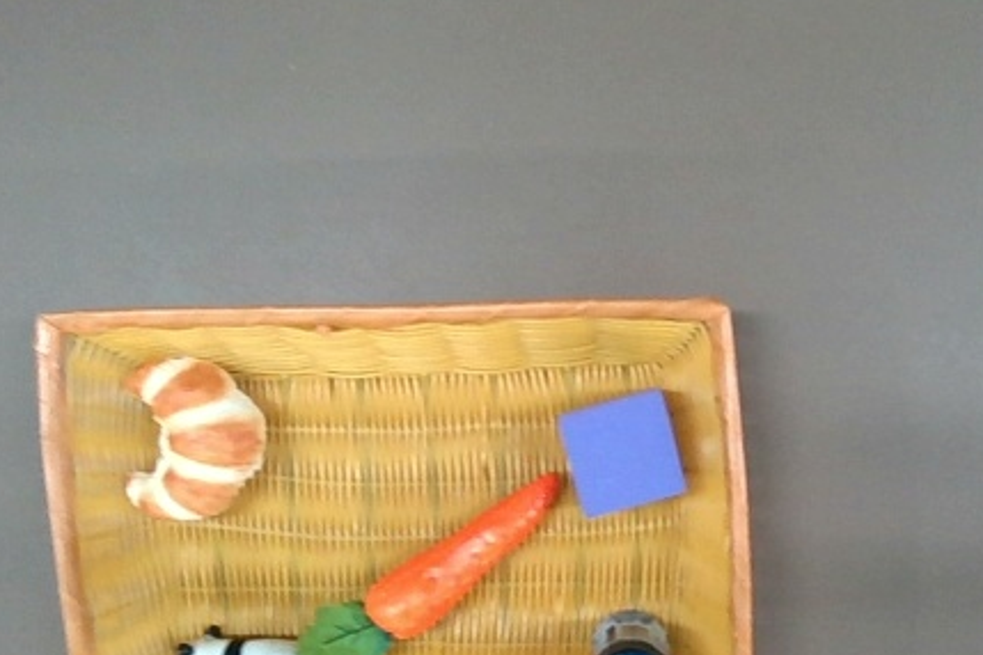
Seen from the wrist camera, is moving the golden-brown croissant toward the purple square block at 624,452 a move to the right or to the left?

right

What horizontal direction, left or right, takes the purple square block at 624,452 to the tray at 392,369 in this picture?

left

width of the purple square block at 624,452 more than 9 centimeters? (Y/N)

N

